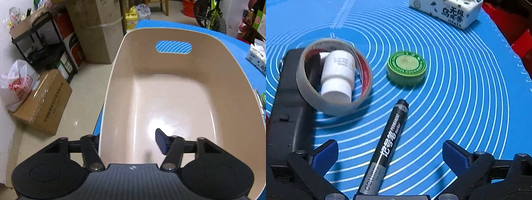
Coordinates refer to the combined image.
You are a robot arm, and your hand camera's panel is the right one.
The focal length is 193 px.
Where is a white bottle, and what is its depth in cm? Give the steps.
Position in the image: (337, 77)
Endpoints: (321, 75), (355, 77)
Apparent size = sqrt((355 - 321)**2 + (77 - 75)**2) = 34 px
Physical size ~ 3.5 cm
Depth = focal length * physical size / apparent size = 193 * 3.5 / 34 = 19.9 cm
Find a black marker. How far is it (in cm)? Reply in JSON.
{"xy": [387, 149], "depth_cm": 16.5}
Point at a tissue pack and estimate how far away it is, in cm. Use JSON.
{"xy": [445, 5], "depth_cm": 32.7}
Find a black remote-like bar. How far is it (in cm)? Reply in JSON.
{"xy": [290, 98], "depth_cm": 17.6}
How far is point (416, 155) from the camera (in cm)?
17.9
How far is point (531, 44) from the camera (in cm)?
61.1
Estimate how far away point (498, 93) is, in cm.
24.0
